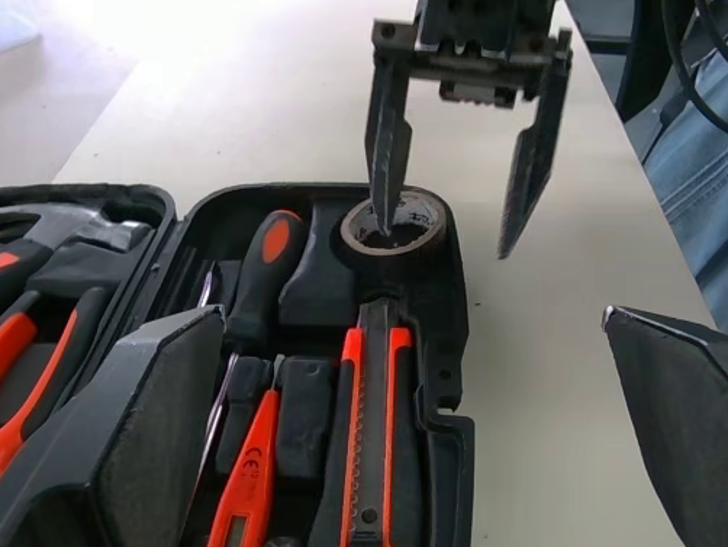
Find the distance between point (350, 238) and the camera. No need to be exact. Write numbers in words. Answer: Twenty-eight centimetres.
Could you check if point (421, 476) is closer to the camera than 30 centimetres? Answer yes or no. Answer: Yes.
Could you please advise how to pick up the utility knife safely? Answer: Keep the blade retracted while gripping it.
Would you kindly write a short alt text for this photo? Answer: A robot gripper reaches toward an open case of hand tools on a pale table.
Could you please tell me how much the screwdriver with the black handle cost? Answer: I'm sorry, but I can't tell its price from the photo.
